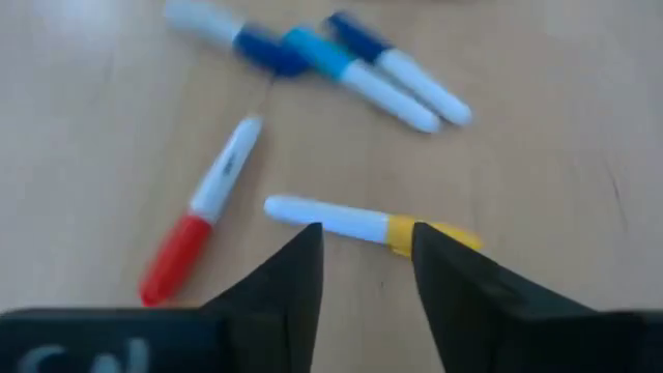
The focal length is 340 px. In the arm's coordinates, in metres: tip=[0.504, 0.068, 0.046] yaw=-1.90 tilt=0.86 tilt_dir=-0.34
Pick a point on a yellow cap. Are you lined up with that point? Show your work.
Yellow cap: pixel (401, 234)
Going straight down, the gripper lands at: (355, 270)
Offset right in the image ≈ 0.017 m
Offset up in the image ≈ 0.011 m
Image right, in the arm's axes = (cos(yaw), sin(yaw)) = (cos(-1.90), sin(-1.90)) = (-0.323, -0.946)
Image up, in the arm's axes = (-sin(yaw), cos(yaw)) = (0.946, -0.323)
Move = offset right * image right + offset up * image up = 0.017 * (-0.323, -0.946) + 0.011 * (0.946, -0.323) = (0.005, -0.020) m
Target = tip + move = (0.504, 0.068) + (0.005, -0.020) = (0.509, 0.048) m
Length of the move = sqrt(0.005^2 + (-0.020)^2) = 0.021 m
Lined up (within 0.02 m)? 0.021 >= 0.02, so no
